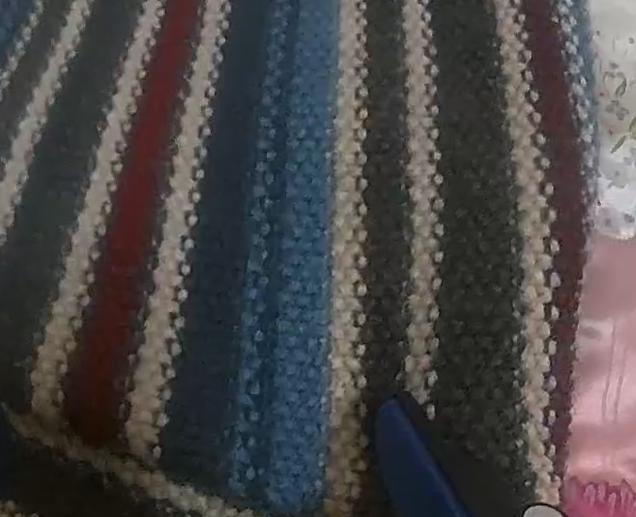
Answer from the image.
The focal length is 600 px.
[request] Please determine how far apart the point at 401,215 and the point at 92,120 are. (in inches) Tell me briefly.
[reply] Somewhere around 3.6 inches.
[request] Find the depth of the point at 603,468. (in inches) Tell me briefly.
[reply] Depth: 5.0 inches.
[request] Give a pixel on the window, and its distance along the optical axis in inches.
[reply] I don't see a window.
